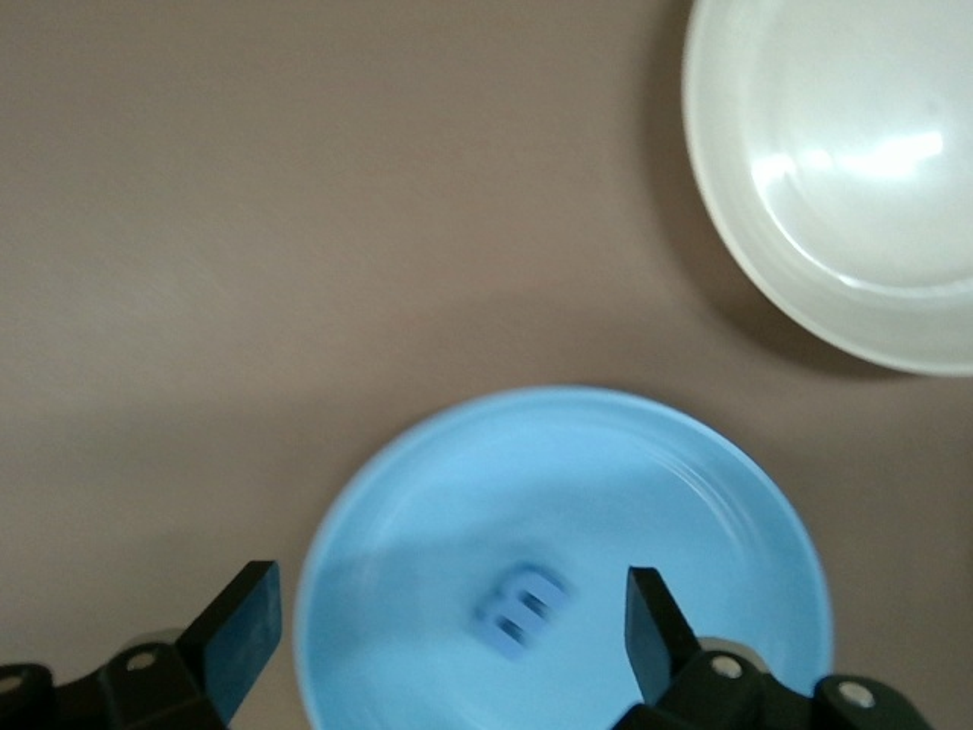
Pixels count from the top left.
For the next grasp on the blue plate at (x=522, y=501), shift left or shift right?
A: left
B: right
B

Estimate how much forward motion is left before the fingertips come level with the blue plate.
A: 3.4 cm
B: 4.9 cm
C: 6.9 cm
C

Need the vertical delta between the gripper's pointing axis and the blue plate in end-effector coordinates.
up by 0.5 cm

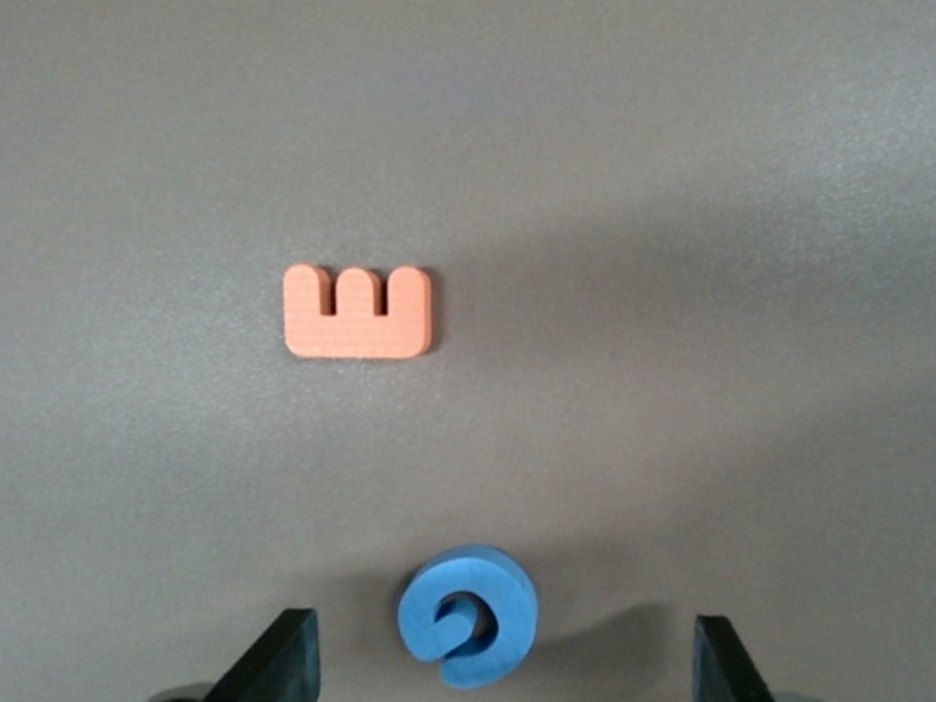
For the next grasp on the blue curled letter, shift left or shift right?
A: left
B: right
A

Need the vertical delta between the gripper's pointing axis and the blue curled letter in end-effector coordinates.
up by 1.2 cm

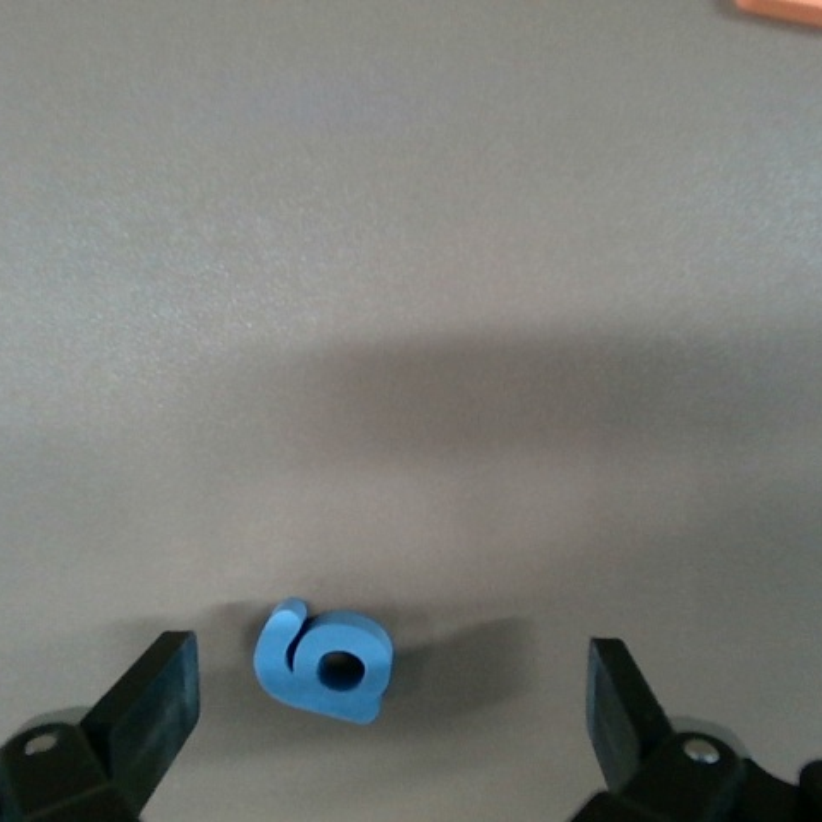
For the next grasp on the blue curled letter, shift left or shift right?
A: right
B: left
B

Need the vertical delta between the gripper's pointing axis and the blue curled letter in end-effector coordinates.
up by 0.1 cm

